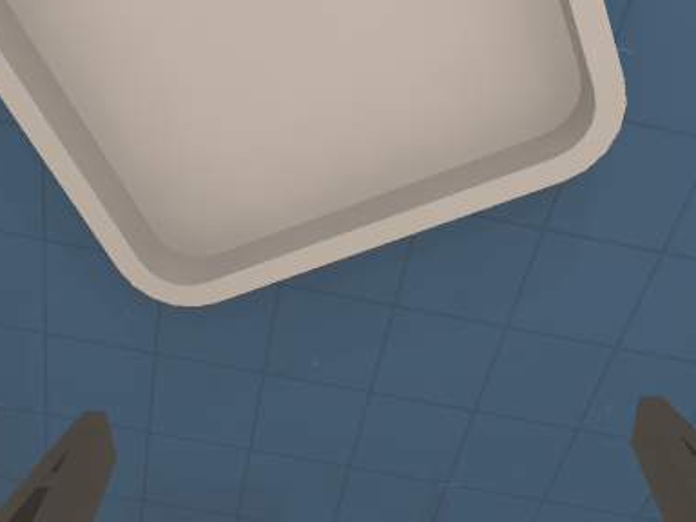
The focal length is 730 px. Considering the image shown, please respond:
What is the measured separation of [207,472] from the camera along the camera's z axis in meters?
0.308

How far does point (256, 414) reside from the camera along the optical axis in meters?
0.290

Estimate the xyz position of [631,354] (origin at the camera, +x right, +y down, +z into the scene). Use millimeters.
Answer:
(103, 34, 266)

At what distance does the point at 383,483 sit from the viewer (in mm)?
307

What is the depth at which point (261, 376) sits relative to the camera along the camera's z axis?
0.916 feet

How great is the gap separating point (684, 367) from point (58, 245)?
0.744 ft

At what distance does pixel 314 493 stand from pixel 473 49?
196 millimetres

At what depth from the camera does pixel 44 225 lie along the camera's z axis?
0.816ft

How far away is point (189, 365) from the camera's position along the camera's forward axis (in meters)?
0.278

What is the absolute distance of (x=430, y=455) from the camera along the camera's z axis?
0.297 metres

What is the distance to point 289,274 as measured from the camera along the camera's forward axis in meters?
0.230

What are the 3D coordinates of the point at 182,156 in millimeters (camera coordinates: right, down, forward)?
(-52, -33, 230)

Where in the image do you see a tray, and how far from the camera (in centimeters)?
[269,15], 20.5 centimeters
